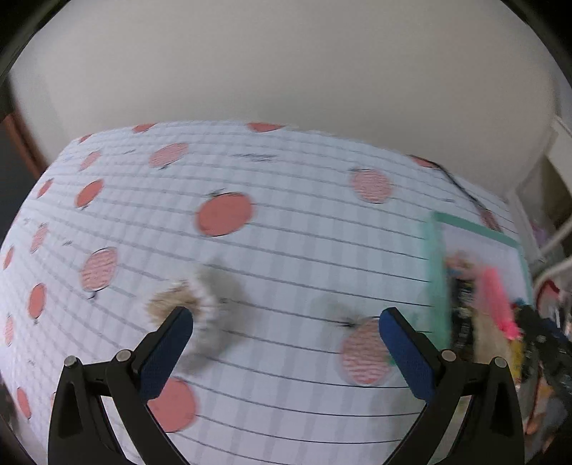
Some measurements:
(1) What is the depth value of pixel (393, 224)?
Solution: 0.246 m or so.
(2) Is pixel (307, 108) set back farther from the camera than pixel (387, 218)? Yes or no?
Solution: yes
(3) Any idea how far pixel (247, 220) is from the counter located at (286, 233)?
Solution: Approximately 0.047 m.
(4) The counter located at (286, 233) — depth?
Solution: Maybe 0.236 m.
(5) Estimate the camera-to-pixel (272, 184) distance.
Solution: Its depth is about 0.272 m.
